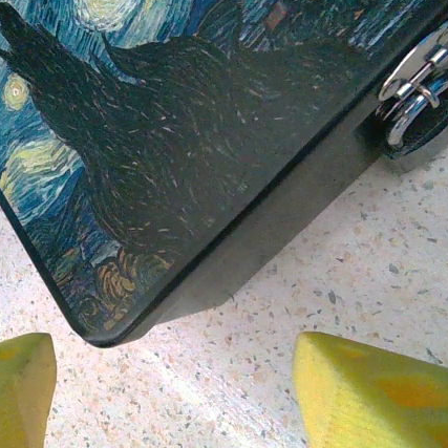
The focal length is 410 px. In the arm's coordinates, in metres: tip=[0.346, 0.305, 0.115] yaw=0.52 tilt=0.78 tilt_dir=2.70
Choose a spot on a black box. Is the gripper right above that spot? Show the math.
Black box: at (176, 102)
Where the gripper would land: (287, 310)
Error right in the image ≈ -0.007 m
Error up in the image ≈ 0.066 m
Image right, in the arm's axes = (cos(yaw), sin(yaw)) = (cos(0.52), sin(0.52)) = (0.868, 0.497)
Image up, in the arm's axes = (-sin(yaw), cos(yaw)) = (-0.497, 0.868)
Move = error right · image right + error up · image up = -0.007 · (0.868, 0.497) + 0.066 · (-0.497, 0.868) = (-0.039, 0.054) m
Target = tip + move = (0.346, 0.305) + (-0.039, 0.054) = (0.307, 0.359) m
Length of the move = √((-0.039)² + 0.054²) = 0.067 m
Lined up (within 0.02 m)? 0.067 ≥ 0.02, so no
